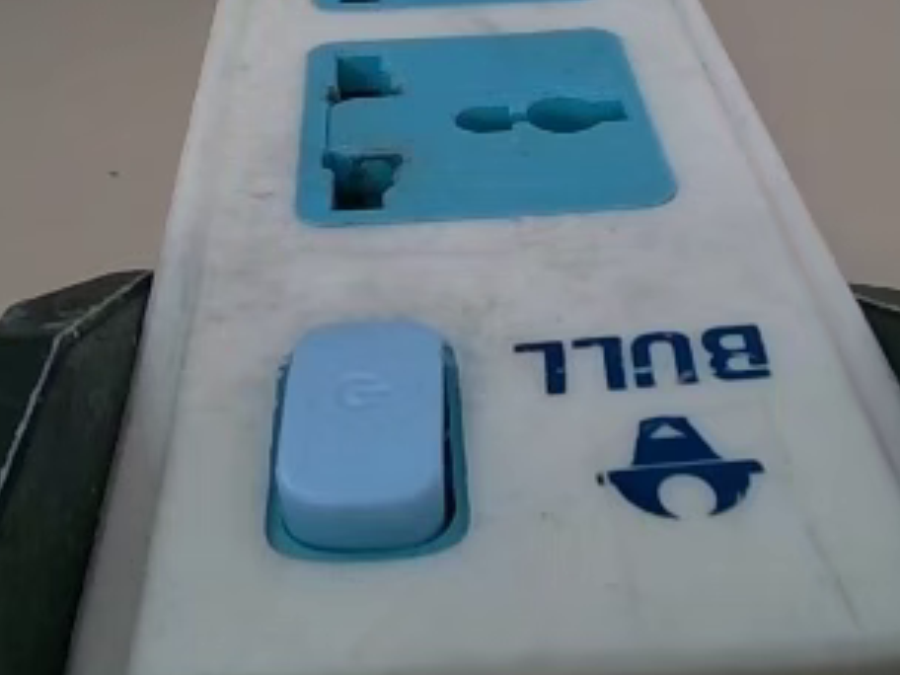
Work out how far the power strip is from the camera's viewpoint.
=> I'd say 7.2 centimeters.
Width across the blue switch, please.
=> Roughly 1.1 centimeters.
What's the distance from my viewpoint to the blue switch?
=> 6.9 centimeters from the camera.
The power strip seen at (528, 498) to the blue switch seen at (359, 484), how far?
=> Best guess: 1.1 centimeters.
